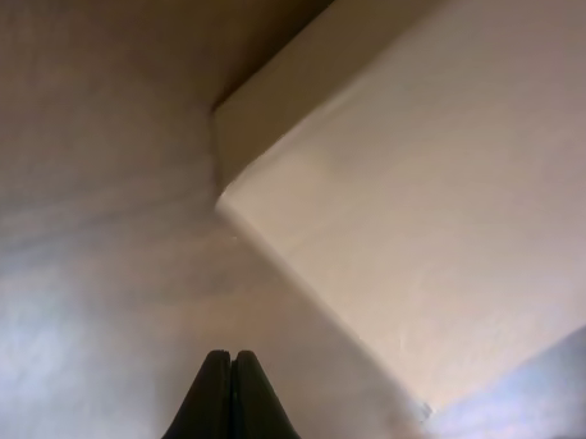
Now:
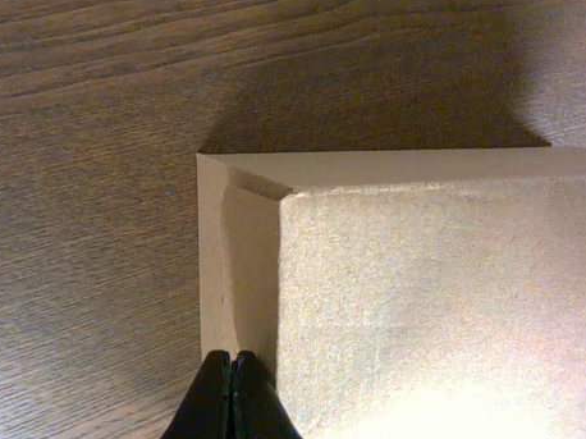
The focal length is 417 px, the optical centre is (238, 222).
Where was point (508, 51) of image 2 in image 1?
out of view
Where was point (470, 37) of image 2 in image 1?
out of view
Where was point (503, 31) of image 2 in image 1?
out of view
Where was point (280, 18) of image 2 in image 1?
out of view
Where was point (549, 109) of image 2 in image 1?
out of view
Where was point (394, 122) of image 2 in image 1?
out of view
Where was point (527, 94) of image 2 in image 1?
out of view
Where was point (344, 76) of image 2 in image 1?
out of view
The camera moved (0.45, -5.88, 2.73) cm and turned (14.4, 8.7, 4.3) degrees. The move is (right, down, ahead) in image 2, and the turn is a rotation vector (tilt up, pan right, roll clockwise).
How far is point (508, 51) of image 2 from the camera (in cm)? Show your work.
In image 1: out of view, so can't triangulate
Estimated depth ~ 20.0 cm
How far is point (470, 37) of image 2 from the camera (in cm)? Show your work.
In image 1: out of view, so can't triangulate
Estimated depth ~ 19.3 cm
